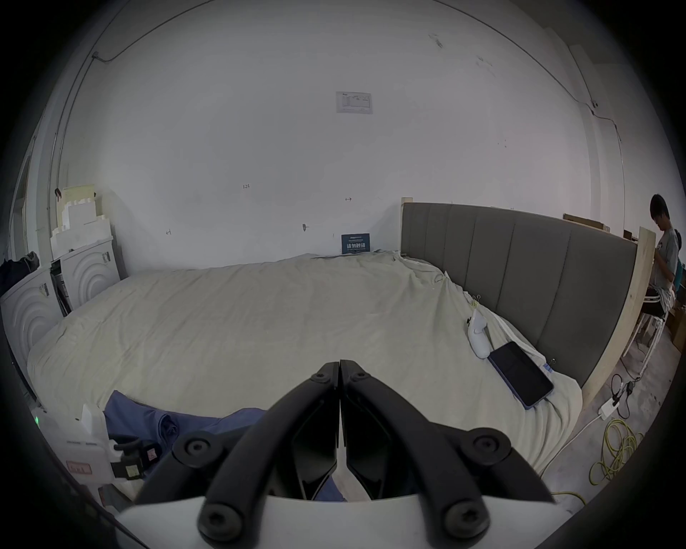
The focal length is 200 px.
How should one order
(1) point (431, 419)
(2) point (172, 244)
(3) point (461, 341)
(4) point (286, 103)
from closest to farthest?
1. (1) point (431, 419)
2. (3) point (461, 341)
3. (4) point (286, 103)
4. (2) point (172, 244)

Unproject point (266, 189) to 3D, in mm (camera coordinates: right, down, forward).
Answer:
(-453, -501, 1071)

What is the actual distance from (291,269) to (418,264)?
583 millimetres

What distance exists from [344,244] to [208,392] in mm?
1073

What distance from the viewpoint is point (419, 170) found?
114.3 cm

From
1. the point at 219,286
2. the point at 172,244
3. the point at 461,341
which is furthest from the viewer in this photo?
the point at 172,244

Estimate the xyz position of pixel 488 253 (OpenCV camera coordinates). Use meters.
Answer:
(0.410, -0.061, 0.475)

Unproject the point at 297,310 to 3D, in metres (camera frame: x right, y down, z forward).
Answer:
(-0.137, 0.103, 0.585)

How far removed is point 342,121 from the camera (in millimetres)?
988

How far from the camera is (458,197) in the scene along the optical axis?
123.6 centimetres

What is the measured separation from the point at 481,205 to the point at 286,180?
4.656ft

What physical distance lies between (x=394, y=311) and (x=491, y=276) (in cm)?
29.7

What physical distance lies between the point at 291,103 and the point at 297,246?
909 mm

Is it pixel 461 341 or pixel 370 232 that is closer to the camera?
pixel 461 341

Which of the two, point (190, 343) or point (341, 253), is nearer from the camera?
point (190, 343)

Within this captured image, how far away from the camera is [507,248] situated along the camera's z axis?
40.2 cm

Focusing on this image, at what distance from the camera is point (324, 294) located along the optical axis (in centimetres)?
67.2

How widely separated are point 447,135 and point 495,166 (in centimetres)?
52.2

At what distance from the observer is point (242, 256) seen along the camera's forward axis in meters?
1.177

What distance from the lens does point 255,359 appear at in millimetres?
396

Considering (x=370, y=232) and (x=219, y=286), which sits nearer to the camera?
(x=219, y=286)

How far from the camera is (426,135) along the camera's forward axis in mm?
1063

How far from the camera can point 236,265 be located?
1135 millimetres
